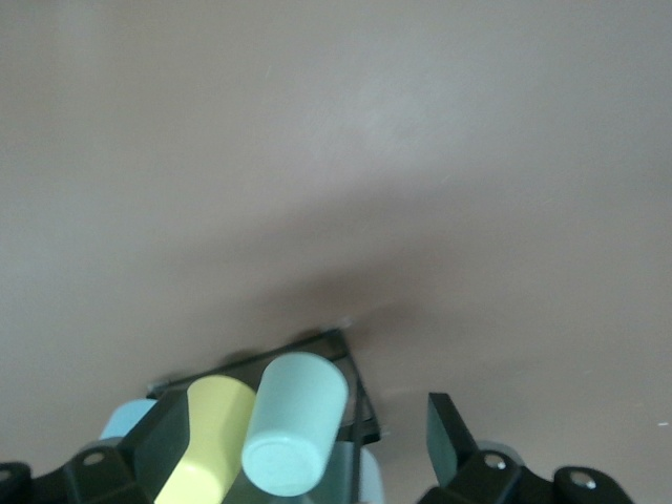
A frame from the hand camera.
Looking at this photo, what's the depth of the point at (48, 434)?
0.465 metres
Say the depth of the point at (272, 88).
0.373 metres
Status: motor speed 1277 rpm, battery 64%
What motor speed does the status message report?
1277 rpm
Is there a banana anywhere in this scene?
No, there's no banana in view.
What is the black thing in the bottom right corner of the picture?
It's one of the gripper's fingers, with metal screws in it.
Distance from the point at (198, 484) to the point at (261, 432)?
0.066 metres
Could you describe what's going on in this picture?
Pastel cups in yellow and shades of blue sit in or against a dark wire rack on a plain, greyish-beige surface. Two black gripper fingers reach in from the bottom edge, one on each side. The rest of the view is mostly empty, with a soft shadow beyond the rack.
